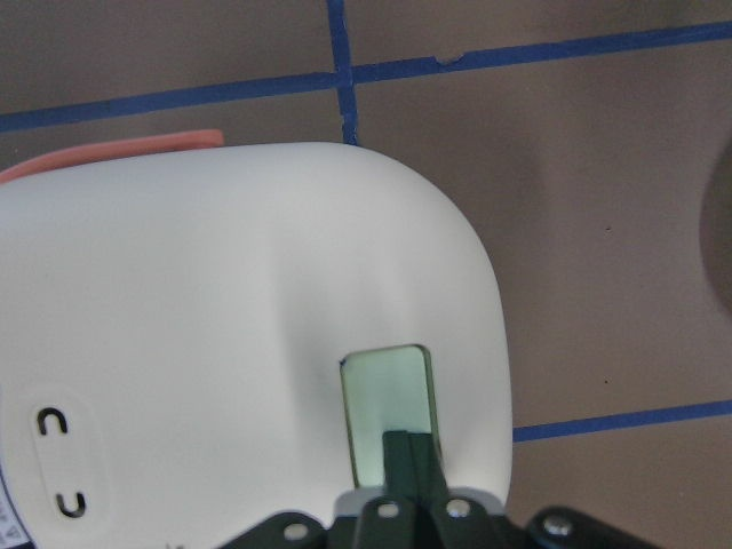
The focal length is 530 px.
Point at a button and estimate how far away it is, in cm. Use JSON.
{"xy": [387, 394], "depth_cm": 14.9}
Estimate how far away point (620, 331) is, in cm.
34.1
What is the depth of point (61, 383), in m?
0.147
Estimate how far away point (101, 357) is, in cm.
14.7
